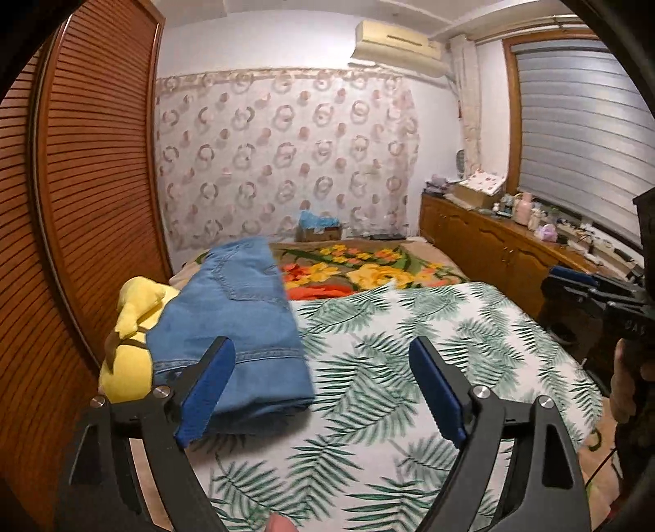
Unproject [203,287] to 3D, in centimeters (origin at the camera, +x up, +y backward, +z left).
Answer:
(-1.8, -30.8, 15.7)

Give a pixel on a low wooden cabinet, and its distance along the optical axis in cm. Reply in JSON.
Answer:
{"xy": [491, 250], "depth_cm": 145.8}

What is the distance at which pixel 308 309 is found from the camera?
1.511ft

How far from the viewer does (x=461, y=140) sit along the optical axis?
1.958 metres

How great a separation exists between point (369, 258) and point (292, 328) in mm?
1072

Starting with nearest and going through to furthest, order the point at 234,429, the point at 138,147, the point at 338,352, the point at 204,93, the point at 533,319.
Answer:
the point at 234,429
the point at 338,352
the point at 138,147
the point at 533,319
the point at 204,93

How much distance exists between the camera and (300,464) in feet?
0.678

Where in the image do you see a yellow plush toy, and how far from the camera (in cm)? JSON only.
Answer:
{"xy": [131, 327], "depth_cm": 42.3}

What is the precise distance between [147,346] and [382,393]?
27.9 centimetres

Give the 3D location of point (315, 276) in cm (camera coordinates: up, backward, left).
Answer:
(-0.6, -109.9, 3.0)

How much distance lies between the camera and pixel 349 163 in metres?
1.944

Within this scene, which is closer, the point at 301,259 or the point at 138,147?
the point at 138,147

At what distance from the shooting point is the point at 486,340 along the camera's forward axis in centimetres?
37.2

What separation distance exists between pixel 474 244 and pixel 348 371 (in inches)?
67.90

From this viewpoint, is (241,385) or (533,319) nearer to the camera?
(241,385)

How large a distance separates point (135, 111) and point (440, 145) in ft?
7.773

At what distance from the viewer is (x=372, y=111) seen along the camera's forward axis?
177.3cm

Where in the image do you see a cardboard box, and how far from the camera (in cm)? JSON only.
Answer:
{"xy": [319, 229], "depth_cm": 191.2}

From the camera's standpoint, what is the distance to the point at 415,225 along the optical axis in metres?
2.285

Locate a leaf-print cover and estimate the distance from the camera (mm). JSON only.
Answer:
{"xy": [430, 327], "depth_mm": 410}

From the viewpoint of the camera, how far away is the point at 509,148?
1.435 m

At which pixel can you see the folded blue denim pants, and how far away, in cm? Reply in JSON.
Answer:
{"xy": [233, 315], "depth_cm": 27.9}
